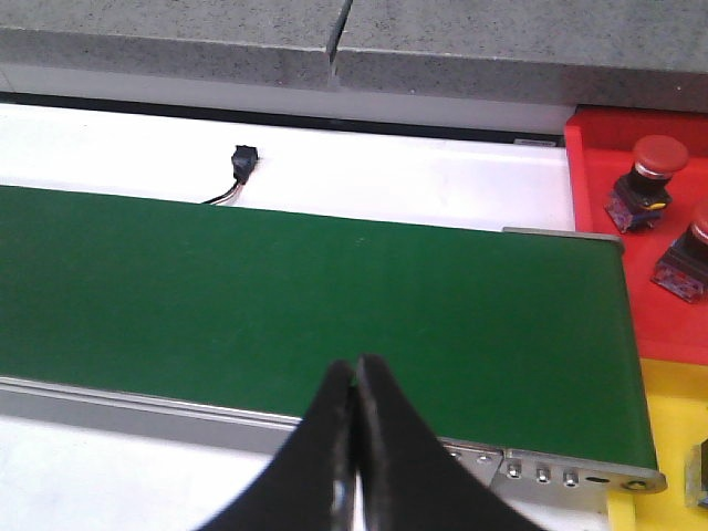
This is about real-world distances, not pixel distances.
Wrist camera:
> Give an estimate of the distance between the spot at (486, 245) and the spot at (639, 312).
About 0.140 meters
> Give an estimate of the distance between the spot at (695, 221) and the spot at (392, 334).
About 0.224 meters
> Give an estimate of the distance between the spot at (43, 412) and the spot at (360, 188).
About 0.301 meters
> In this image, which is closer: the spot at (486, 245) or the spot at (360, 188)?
The spot at (486, 245)
